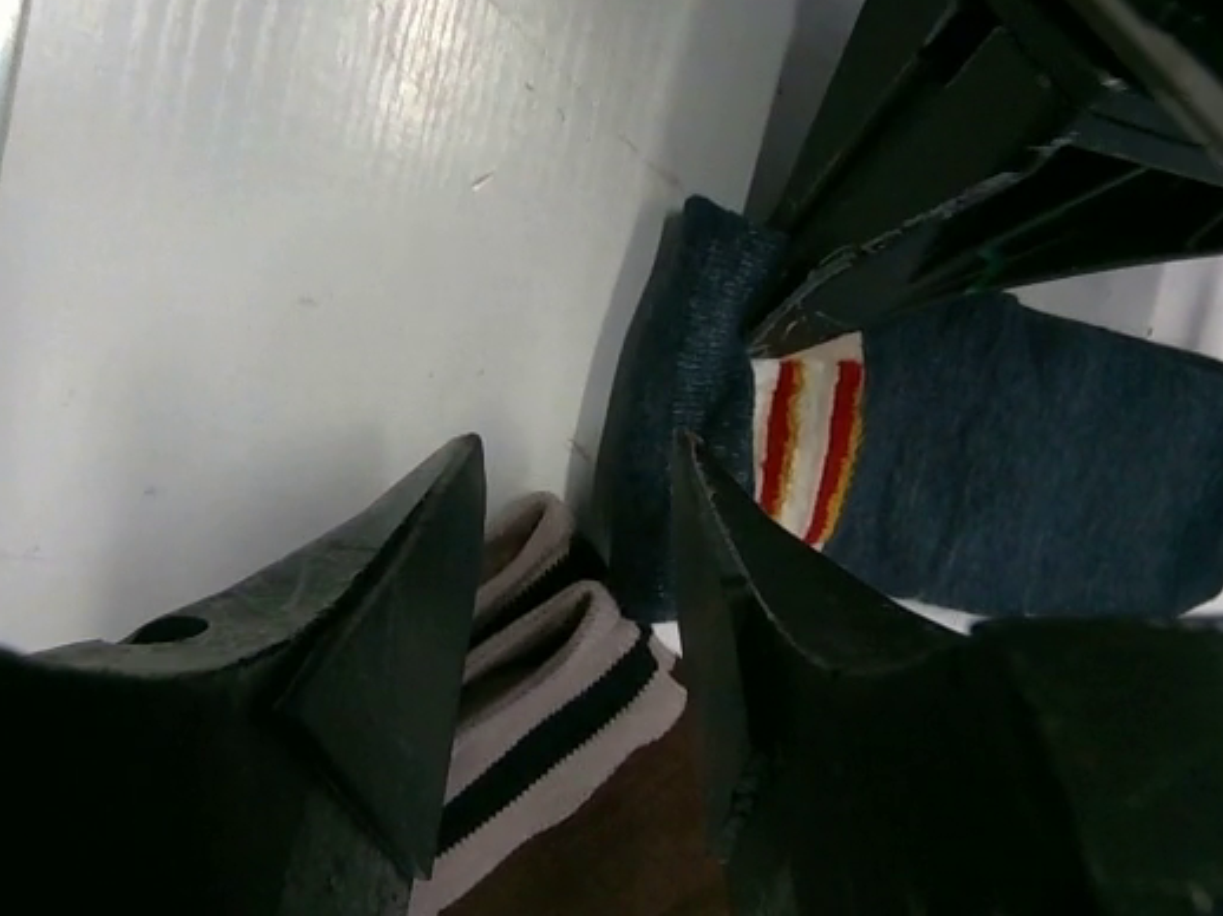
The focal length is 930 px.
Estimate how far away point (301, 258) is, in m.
0.164
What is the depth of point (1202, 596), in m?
0.279
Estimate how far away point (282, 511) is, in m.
0.169
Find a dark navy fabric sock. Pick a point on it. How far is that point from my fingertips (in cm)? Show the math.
Where the fingertips would meet: pixel (573, 460), depth ≈ 14.9 cm
Dark navy fabric sock: pixel (685, 367), depth ≈ 19.0 cm
Ahead = object depth - fingertip depth = 19.0 - 14.9 = 4.1 cm
Right of the fingertips ≈ 2.1 cm
Down from the fingertips ≈ -1.4 cm
Total distance = sqrt(ahead^2 + right^2 + down^2) = sqrt(4.1^2 + 2.1^2 + (-1.4)^2) = 4.8 cm
